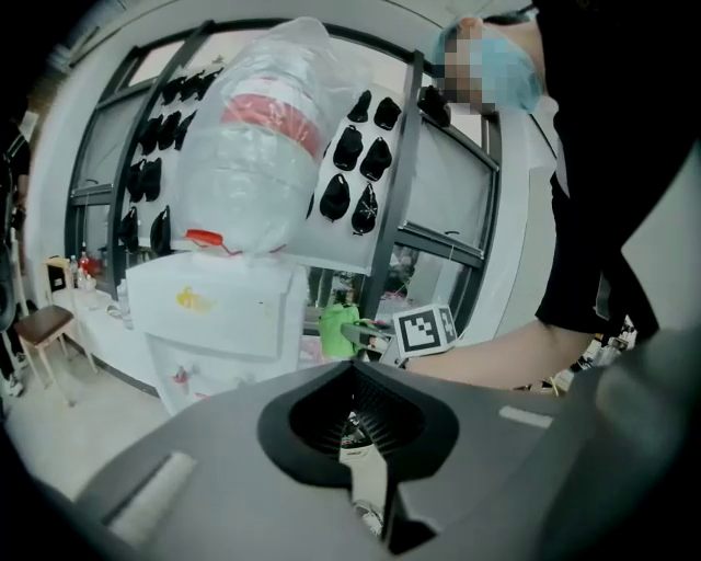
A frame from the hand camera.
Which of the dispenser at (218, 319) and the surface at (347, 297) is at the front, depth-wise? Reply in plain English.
That's the dispenser at (218, 319).
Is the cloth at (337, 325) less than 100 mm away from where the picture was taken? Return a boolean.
false
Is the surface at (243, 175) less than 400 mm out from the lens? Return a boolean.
true
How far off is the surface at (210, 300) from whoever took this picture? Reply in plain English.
Somewhere near 177 mm.
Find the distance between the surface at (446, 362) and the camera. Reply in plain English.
Estimated at 193 mm.
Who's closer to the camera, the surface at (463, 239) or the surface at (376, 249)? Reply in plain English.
The nearer one is the surface at (376, 249).
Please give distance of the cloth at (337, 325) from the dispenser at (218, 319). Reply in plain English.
The distance is about 214 mm.
